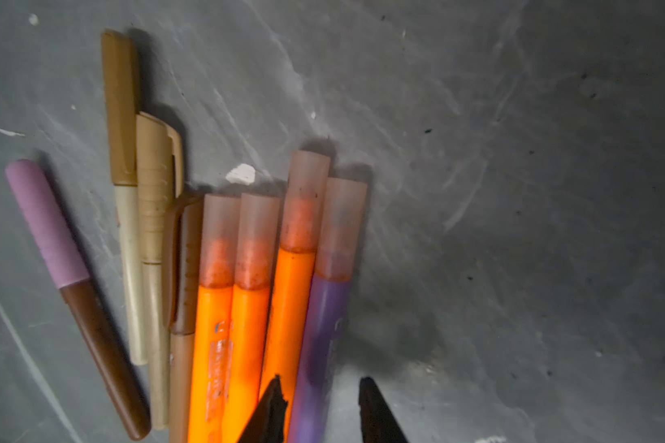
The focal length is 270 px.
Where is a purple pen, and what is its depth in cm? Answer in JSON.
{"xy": [322, 333], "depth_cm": 10.6}
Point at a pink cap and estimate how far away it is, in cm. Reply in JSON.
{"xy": [46, 223], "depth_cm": 12.7}
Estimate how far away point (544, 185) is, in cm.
9.8
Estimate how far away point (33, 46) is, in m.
0.127
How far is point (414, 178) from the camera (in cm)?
10.5
